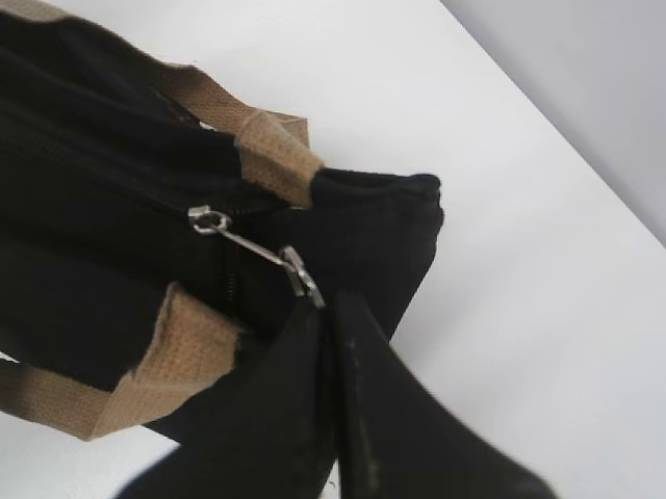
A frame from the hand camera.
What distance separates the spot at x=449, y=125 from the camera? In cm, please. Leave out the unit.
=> 35.5
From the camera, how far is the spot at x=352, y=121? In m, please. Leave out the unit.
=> 0.349
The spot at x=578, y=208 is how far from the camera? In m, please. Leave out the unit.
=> 0.351
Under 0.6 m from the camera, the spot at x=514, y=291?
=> Yes.
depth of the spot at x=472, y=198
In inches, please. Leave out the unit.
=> 13.6
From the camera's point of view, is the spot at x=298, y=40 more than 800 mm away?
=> No.
